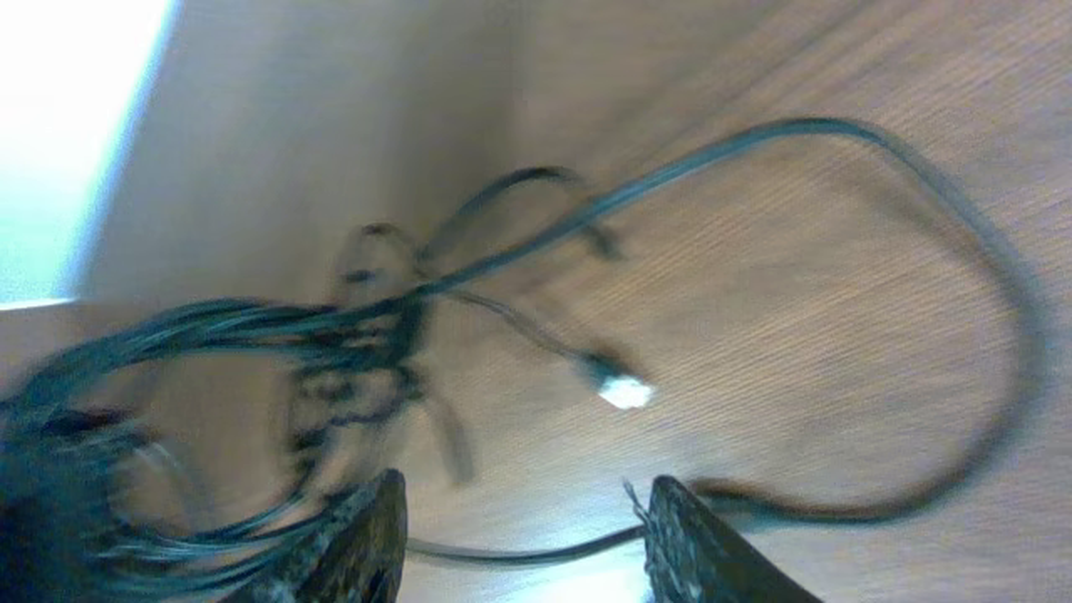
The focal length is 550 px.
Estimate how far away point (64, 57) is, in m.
0.49
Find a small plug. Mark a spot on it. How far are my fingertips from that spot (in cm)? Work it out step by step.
Where the fingertips would meet: pixel (530, 499), depth ≈ 9.5 cm
Small plug: pixel (623, 387), depth ≈ 25.9 cm
Ahead = object depth − fingertip depth = 25.9 − 9.5 = 16.4 cm
Right of the fingertips ≈ 4.4 cm
Down from the fingertips ≈ 0.7 cm
Straight-line distance = √(ahead² + right² + down²) = √(16.4² + 4.4² + 0.7²) = 17.0 cm
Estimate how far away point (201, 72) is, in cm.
46.7
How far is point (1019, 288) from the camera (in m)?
0.17
